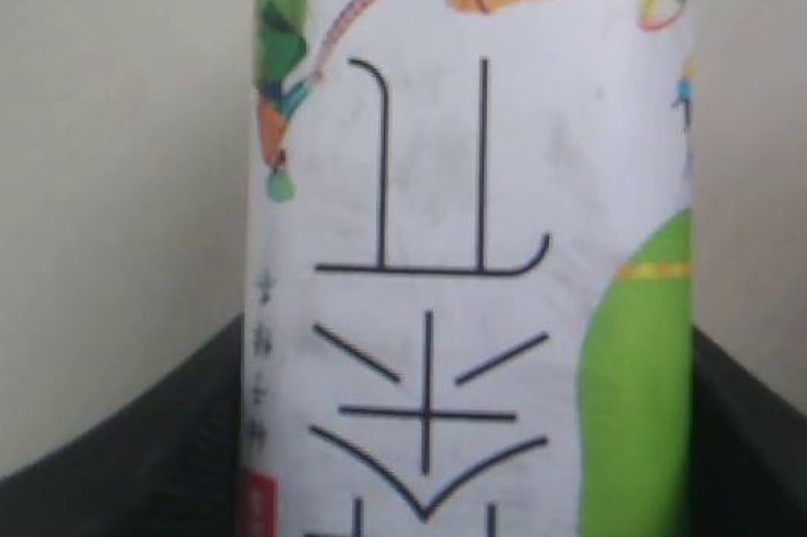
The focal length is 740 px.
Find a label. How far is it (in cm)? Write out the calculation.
Pixel: (467, 216)
Edges: (250, 197), (689, 200)
Span in pixels = √((689 − 250)² + (200 − 197)²) = 439 px
True span ≈ 5.3 cm
Depth = focal length × true span / span in pixels = 740 × 5.3 / 439 = 8.9 cm
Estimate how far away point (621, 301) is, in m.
0.083
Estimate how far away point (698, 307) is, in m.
0.172
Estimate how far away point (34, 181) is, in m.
0.199
